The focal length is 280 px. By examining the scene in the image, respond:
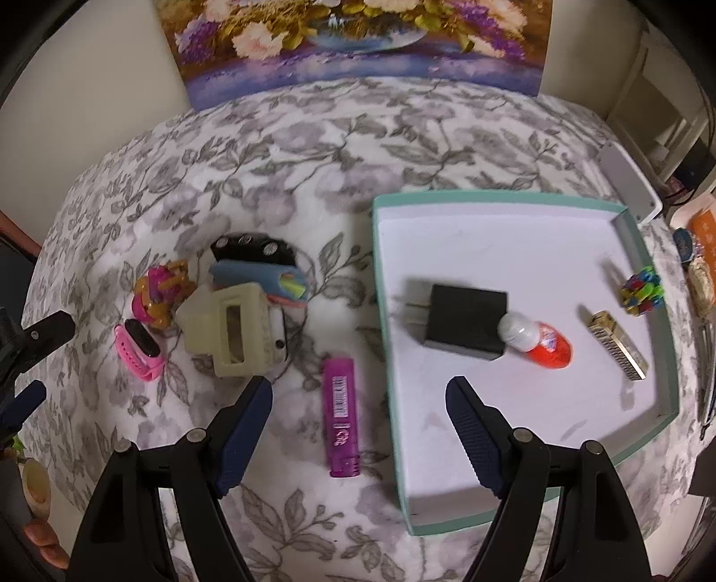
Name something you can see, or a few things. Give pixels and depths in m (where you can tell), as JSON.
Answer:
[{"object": "black charger", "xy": [466, 323], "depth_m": 0.157}, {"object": "white box", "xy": [631, 186]}, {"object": "blue tube", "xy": [250, 273], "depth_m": 0.173}, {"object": "teal tray", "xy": [514, 425]}, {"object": "cream plastic housing", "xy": [236, 331], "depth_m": 0.147}, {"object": "orange-and-white egg toy", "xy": [539, 340], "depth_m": 0.136}]

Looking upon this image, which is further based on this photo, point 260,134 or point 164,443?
point 260,134

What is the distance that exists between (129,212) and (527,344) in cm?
46.4

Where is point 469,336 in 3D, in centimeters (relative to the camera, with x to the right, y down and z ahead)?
(6.7, 1.7, 15.4)

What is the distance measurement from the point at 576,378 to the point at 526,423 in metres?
0.06

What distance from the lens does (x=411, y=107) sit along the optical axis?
0.887ft

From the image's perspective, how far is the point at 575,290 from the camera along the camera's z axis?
7.22 inches

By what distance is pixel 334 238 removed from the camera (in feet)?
0.72

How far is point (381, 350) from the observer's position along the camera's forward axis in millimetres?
188

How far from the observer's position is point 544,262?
0.19m

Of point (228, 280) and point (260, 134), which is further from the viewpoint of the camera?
point (260, 134)

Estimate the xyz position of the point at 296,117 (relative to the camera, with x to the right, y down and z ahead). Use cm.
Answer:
(-7.5, -23.9, 28.1)

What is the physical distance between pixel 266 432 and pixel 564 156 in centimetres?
43.8

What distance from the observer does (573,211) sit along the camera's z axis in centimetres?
19.6

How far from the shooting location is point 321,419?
17.6 cm

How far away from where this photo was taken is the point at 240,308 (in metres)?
0.14

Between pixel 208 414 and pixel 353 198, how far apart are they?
21.8 cm

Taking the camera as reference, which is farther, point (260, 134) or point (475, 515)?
point (260, 134)
